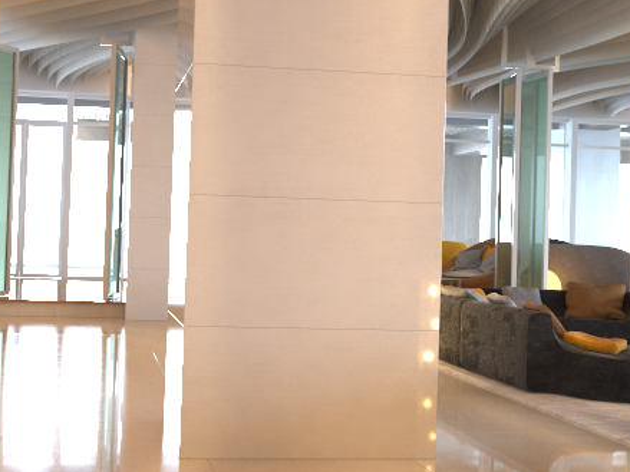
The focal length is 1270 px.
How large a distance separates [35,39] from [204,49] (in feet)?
38.2

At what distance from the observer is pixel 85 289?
62.1ft

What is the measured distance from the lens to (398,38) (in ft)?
20.4

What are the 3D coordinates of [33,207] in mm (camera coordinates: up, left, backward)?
(518, 5034, -22789)

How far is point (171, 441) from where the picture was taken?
6548 millimetres

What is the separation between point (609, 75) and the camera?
19047 millimetres

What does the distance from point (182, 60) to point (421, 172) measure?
146 cm

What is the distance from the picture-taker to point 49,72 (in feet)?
69.1

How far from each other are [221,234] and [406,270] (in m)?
0.92

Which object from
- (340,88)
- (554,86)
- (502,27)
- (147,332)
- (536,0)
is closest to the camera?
(340,88)

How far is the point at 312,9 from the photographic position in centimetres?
614

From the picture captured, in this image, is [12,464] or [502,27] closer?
[12,464]

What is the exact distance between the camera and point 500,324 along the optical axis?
9588 mm

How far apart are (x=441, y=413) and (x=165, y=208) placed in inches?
323

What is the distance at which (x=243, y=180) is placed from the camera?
6.08m

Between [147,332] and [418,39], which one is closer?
[418,39]

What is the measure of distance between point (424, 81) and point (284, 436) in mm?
1856

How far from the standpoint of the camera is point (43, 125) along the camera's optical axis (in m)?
22.8

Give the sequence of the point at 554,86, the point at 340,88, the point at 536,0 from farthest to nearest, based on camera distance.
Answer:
the point at 554,86, the point at 536,0, the point at 340,88

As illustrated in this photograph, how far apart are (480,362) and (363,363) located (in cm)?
402

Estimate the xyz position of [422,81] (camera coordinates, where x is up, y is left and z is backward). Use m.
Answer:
(0.76, -0.53, -6.24)

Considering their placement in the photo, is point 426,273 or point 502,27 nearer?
point 426,273

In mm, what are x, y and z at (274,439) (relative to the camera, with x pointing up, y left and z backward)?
(-972, 192, -6115)
